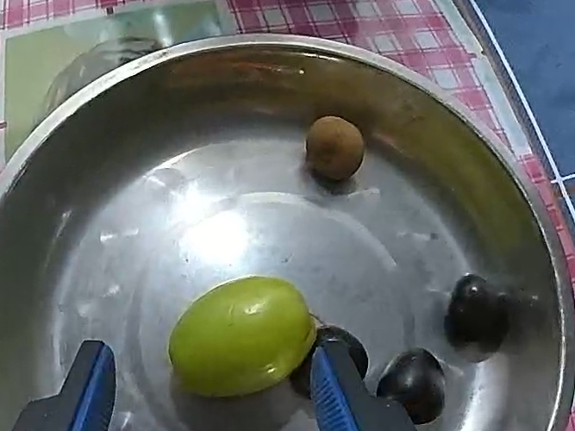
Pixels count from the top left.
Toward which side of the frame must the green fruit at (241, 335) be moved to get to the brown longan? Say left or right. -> Right.
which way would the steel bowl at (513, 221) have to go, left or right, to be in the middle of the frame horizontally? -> Left.
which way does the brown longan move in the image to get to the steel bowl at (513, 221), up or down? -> Down.
